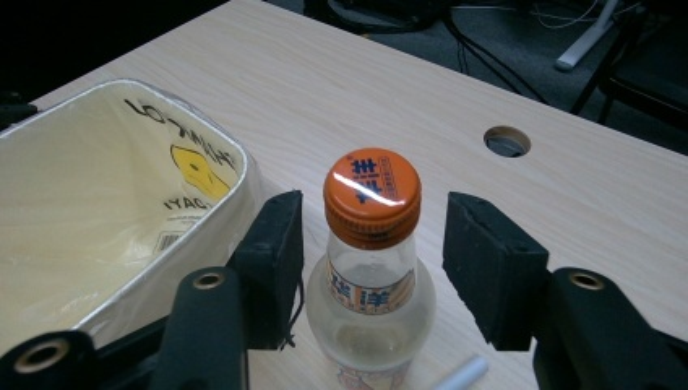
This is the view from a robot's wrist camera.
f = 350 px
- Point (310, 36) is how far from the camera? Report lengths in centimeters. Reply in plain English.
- From where the picture was taken, point (310, 36) is about 54.6 cm away.
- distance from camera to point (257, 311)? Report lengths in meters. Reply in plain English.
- The range from the camera to point (257, 311) is 0.073 m.
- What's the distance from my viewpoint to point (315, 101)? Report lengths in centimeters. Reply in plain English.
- The distance between the lens and point (315, 101) is 44.9 cm.
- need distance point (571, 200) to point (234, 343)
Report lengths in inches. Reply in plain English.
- Going straight from point (571, 200) to point (234, 343) covers 14.5 in.
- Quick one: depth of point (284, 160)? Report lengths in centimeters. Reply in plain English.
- Looking through the camera, point (284, 160) is about 39.0 cm away.
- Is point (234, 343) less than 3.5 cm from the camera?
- No
